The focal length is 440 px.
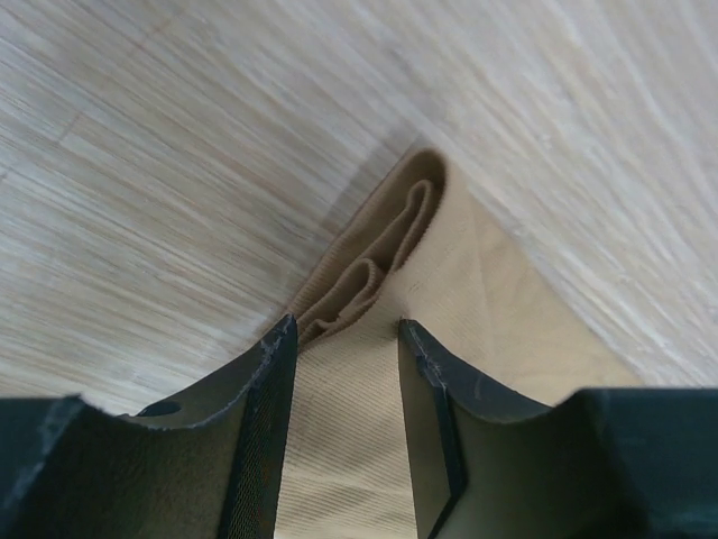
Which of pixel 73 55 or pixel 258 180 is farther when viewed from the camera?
pixel 258 180

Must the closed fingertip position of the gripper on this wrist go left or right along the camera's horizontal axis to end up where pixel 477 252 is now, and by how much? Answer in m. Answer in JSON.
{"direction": "right", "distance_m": 0.049}

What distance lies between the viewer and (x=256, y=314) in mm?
157

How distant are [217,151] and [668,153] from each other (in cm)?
20.2

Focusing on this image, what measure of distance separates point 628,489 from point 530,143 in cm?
16.6

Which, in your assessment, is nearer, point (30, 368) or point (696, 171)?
point (30, 368)

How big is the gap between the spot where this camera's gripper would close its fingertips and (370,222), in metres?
0.037

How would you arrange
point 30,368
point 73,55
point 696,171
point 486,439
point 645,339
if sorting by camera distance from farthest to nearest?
point 645,339 > point 696,171 > point 30,368 > point 73,55 > point 486,439

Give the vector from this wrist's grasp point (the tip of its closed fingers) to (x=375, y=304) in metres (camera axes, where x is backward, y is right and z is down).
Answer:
(-0.002, 0.009, -0.007)

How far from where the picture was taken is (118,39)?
0.383 feet

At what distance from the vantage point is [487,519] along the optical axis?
0.200 ft

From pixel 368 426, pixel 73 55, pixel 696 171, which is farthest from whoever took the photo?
pixel 696 171

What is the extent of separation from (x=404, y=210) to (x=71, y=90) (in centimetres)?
10.5

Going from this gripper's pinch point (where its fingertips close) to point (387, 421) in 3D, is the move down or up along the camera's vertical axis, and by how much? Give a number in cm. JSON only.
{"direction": "down", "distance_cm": 4.1}

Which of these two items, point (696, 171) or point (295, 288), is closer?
point (295, 288)

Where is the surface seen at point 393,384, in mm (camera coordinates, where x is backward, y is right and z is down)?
(-170, 13, 43)

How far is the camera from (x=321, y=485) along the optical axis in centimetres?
18.0

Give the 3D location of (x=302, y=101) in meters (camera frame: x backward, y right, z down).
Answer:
(-0.139, -0.018, -0.054)

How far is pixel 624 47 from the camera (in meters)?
0.176

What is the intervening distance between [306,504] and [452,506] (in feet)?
0.429

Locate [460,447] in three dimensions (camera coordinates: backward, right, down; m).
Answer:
(-0.066, 0.015, 0.026)

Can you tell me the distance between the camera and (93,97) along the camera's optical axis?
119mm

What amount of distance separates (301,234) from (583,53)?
0.131m

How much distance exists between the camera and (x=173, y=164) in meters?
0.131

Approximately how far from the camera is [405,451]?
0.184 meters

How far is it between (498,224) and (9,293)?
0.559ft

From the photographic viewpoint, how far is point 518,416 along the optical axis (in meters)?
0.068
